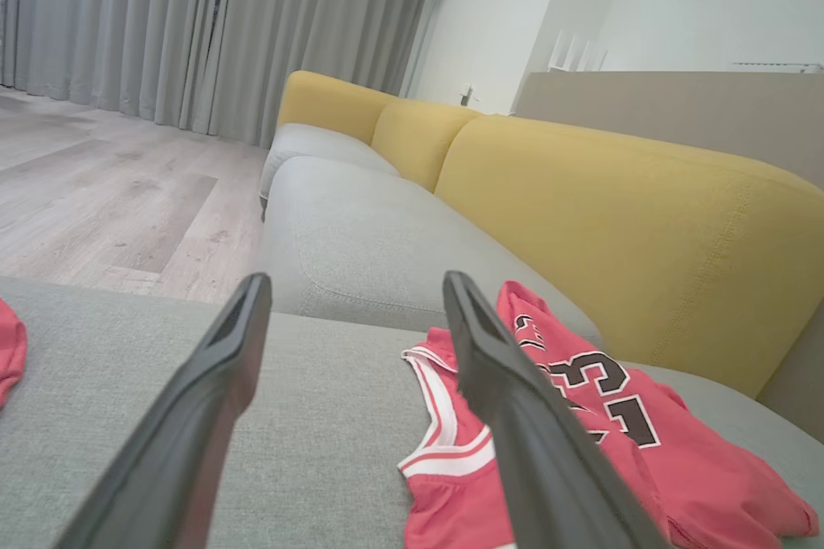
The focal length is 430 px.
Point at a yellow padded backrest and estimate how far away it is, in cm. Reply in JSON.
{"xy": [682, 237], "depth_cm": 69.2}
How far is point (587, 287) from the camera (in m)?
0.850
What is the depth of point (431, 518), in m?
0.220
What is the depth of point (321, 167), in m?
1.325
